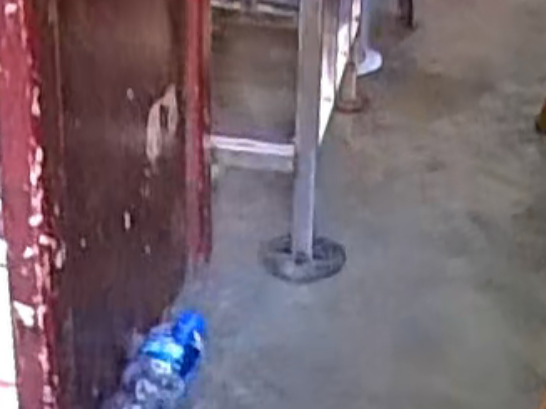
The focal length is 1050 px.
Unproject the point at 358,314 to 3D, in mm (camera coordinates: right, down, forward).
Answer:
(98, 127, 1210)

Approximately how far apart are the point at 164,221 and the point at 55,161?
1.246 ft

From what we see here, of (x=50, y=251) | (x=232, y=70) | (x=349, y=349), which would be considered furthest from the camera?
(x=232, y=70)

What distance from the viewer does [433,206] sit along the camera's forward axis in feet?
4.54

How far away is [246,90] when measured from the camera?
2045 mm

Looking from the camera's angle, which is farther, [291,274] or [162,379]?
[291,274]

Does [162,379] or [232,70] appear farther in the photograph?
[232,70]

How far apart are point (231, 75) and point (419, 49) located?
406mm

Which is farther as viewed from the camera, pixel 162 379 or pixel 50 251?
pixel 162 379

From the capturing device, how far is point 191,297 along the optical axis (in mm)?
1224

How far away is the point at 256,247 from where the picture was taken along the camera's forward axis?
131.9 centimetres

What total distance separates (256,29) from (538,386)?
88.8 cm

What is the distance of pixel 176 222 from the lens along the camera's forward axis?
1.18m

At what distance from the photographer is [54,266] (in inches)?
31.21

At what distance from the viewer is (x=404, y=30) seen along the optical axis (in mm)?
2005

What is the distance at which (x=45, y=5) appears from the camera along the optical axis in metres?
0.72

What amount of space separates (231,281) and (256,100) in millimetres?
879

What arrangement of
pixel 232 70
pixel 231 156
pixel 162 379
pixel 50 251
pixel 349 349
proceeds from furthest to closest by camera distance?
1. pixel 232 70
2. pixel 231 156
3. pixel 349 349
4. pixel 162 379
5. pixel 50 251

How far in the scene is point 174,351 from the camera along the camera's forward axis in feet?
3.44

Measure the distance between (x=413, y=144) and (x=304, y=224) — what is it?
512mm

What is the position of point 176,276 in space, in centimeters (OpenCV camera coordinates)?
(-10.6, 7.9, 118.8)

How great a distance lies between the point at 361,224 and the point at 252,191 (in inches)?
5.56

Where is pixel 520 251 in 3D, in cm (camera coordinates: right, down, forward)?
(32.6, 6.3, 136.8)
